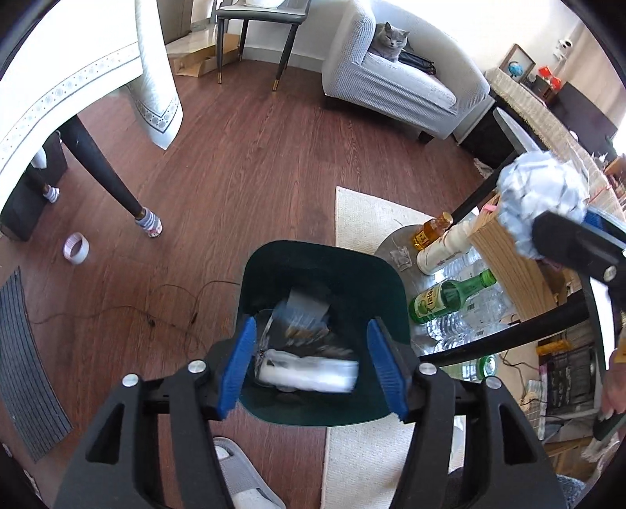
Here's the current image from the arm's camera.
### Tell me the distance between the camera and the sock-covered table leg at pixel x=148, y=225. A rough figure will do. Answer in a sentence.
From where the picture was taken, the sock-covered table leg at pixel x=148, y=225 is about 19 in away.

### Who's farther from the camera here, the amber bottle at pixel x=430, y=231 or pixel x=374, y=60? Answer in a sentence.
From the camera's viewpoint, the farther of the amber bottle at pixel x=430, y=231 and pixel x=374, y=60 is pixel x=374, y=60.

### Is the white bottle at pixel x=442, y=250 or the green bottle at pixel x=450, y=301 the nearer one? Answer in a sentence.
The nearer to the camera, of the white bottle at pixel x=442, y=250 and the green bottle at pixel x=450, y=301, is the green bottle.

